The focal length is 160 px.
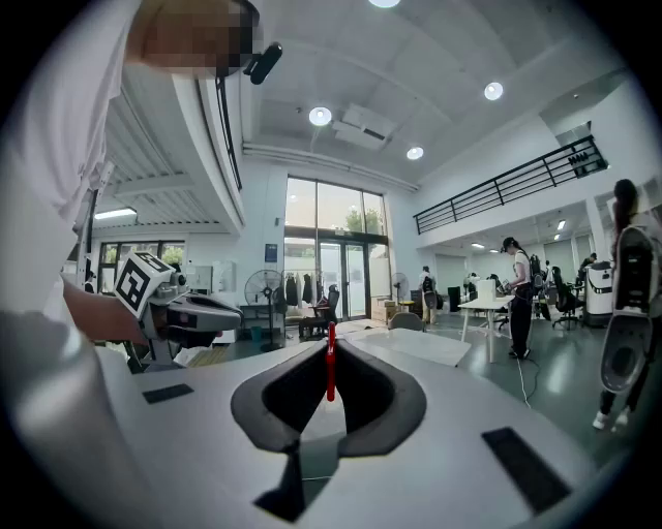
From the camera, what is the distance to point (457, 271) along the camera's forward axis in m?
5.544

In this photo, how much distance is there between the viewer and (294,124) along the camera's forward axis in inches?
127.03

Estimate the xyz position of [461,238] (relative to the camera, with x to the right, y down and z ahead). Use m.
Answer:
(3.696, -0.784, 3.760)

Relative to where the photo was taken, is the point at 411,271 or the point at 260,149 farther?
the point at 411,271

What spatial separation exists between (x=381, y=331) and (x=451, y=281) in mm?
4267

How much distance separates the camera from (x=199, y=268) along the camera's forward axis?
2478 millimetres

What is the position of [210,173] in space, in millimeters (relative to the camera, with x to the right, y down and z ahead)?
(-1364, -1024, 1325)

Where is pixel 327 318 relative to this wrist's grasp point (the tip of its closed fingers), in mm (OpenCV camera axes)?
(-110, 958, 2762)

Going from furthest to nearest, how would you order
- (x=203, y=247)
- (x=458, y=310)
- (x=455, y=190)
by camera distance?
(x=458, y=310)
(x=455, y=190)
(x=203, y=247)

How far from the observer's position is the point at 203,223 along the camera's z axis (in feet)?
9.219

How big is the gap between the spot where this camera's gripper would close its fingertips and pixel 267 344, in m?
3.036

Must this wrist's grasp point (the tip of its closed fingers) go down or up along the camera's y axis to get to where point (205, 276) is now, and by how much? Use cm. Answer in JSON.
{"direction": "down", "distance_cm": 16.1}

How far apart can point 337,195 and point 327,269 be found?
90.07 inches

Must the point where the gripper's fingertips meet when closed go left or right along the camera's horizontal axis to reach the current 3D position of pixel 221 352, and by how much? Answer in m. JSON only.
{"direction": "left", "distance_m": 1.925}

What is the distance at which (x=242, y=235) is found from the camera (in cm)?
320.6

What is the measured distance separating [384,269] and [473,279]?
356.2cm

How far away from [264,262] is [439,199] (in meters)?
5.449

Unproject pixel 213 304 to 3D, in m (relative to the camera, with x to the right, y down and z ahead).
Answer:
(-0.188, 0.061, 0.207)

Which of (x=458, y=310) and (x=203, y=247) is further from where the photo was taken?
(x=458, y=310)

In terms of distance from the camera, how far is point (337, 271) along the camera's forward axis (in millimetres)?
4236

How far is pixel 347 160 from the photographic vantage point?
420.7cm

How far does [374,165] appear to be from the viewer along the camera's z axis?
14.950 feet

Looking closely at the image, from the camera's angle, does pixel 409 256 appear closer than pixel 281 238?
No

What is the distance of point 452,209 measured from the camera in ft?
12.682

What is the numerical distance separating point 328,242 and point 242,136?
11.563 feet

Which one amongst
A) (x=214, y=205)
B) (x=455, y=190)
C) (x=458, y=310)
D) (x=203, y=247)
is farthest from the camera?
(x=458, y=310)

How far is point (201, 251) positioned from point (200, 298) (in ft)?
12.227
